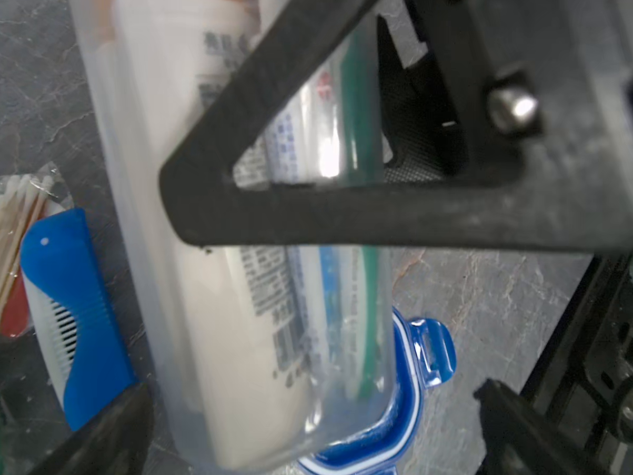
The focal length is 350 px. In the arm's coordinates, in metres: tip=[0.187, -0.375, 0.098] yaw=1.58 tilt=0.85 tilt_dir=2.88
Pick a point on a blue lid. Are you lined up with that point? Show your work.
Blue lid: pixel (356, 464)
Going straight down, the gripper lands at: (259, 364)
Gap right in the image ≈ 0.044 m
Gap up in the image ≈ -0.038 m
Image right, in the arm's axes = (cos(yaw), sin(yaw)) = (cos(1.58), sin(1.58)) = (-0.009, 1.000)
Image up, in the arm's axes = (-sin(yaw), cos(yaw)) = (-1.000, -0.009)
Move = gap right × image right + gap up × image up = 0.044 × (-0.009, 1.000) + (-0.038) × (-1.000, -0.009) = (0.038, 0.044) m
Goal = tip + move = (0.187, -0.375) + (0.038, 0.044) = (0.225, -0.331) m
Length of the move = √(0.038² + 0.044²) = 0.058 m
Lined up (within 0.02 m)? 0.058 ≥ 0.02, so no
